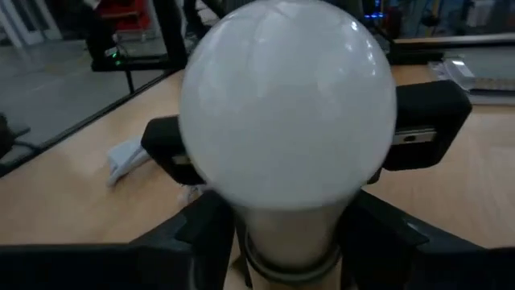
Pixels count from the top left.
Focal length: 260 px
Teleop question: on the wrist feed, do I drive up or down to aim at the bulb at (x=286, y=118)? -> It's up.
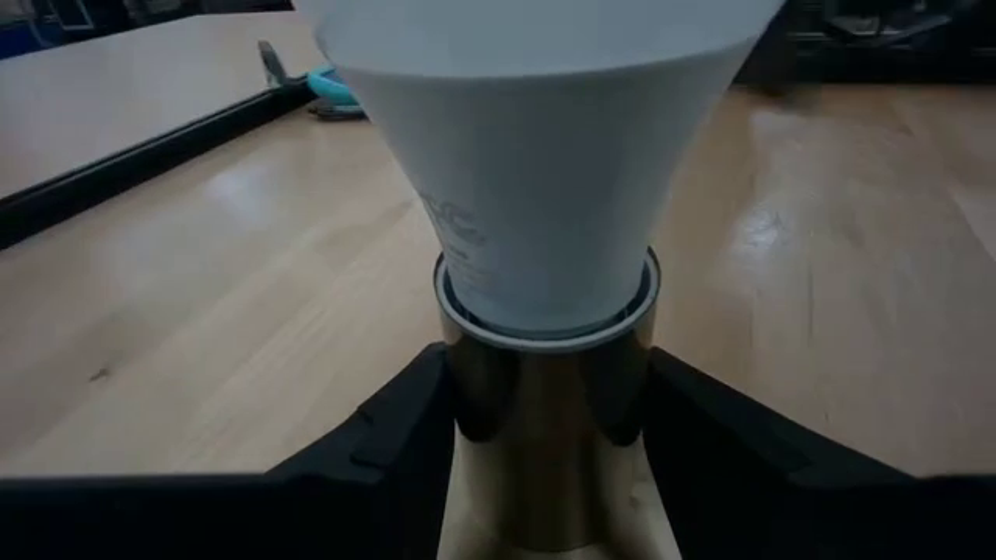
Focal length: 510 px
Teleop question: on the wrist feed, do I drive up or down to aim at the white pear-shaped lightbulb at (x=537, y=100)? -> It's up.
